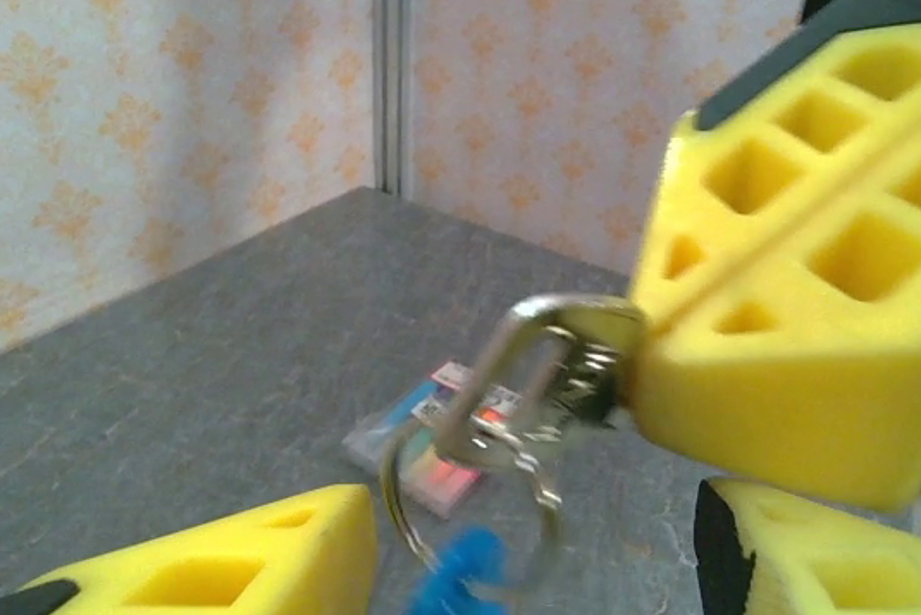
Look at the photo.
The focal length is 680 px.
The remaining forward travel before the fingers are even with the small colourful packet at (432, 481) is 29.0cm.
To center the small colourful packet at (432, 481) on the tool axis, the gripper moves 7.0cm to the left and 27.2cm down.
